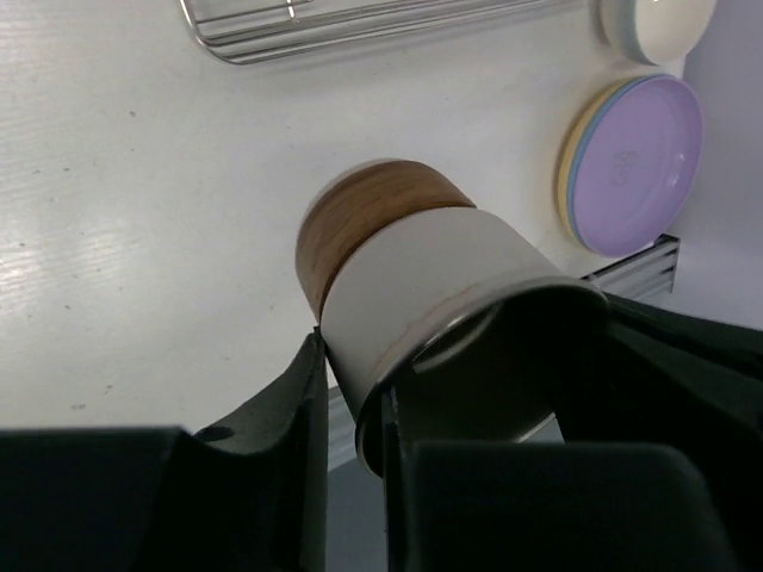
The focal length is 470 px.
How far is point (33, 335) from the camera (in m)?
0.326
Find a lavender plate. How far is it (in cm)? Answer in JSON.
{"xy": [634, 166], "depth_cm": 53.9}
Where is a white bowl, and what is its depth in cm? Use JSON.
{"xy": [658, 23], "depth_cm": 41.4}
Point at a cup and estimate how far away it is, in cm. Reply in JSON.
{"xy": [392, 275], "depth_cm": 12.0}
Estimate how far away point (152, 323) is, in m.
0.362
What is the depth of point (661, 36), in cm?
42.0
